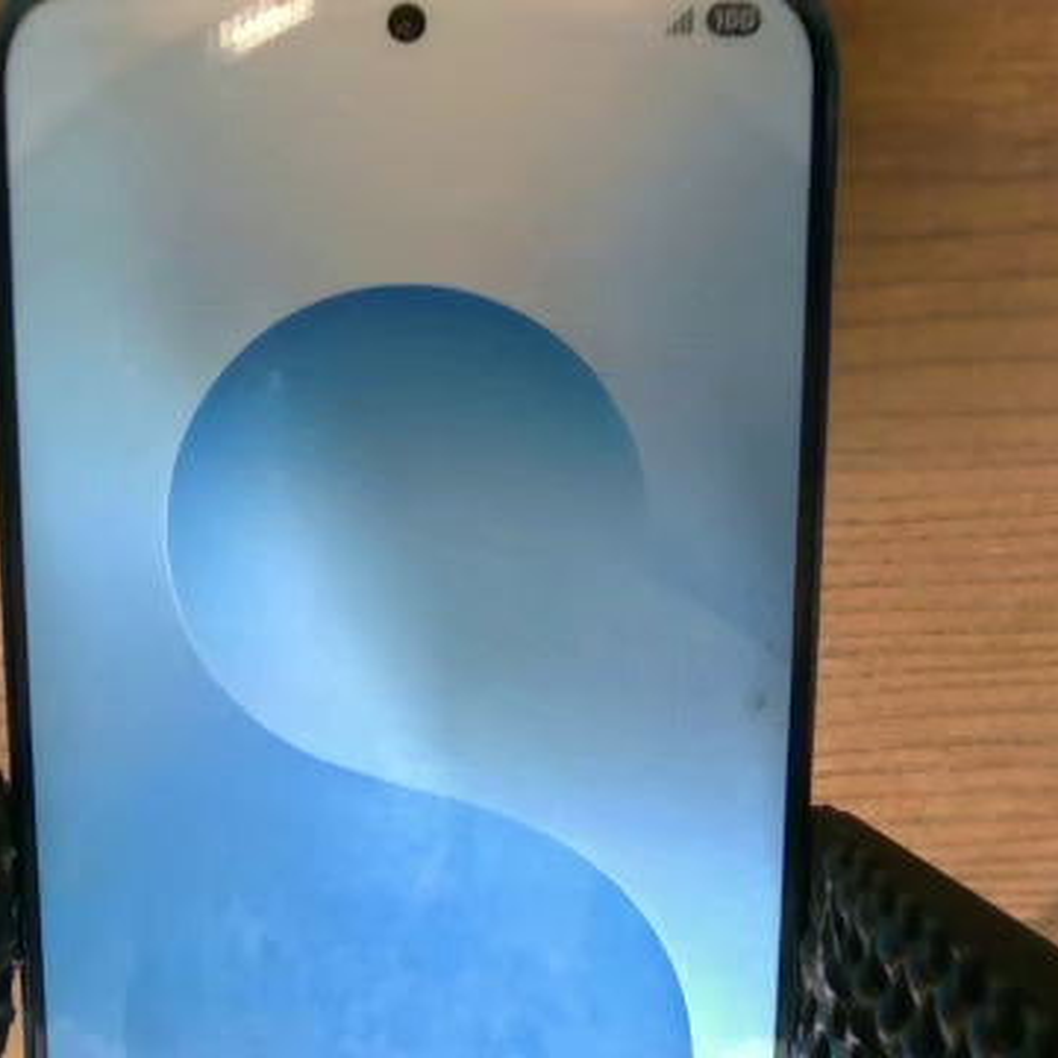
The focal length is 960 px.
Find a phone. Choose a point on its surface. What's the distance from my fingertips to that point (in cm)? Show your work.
Where the fingertips would meet: pixel (405, 868), depth: about 9.5 cm
Phone: pixel (412, 239), depth: about 7.6 cm
Ahead = object depth - fingertip depth = 7.6 - 9.5 = -1.9 cm
Right of the fingertips: about 0.1 cm
Down from the fingertips: about -5.7 cm
Distance = sqrt(ahead^2 + right^2 + down^2) = sqrt((-1.9)^2 + 0.1^2 + (-5.7)^2) = 6.0 cm
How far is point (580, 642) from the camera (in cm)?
8.3
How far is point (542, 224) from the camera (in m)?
0.076
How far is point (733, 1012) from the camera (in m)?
0.090
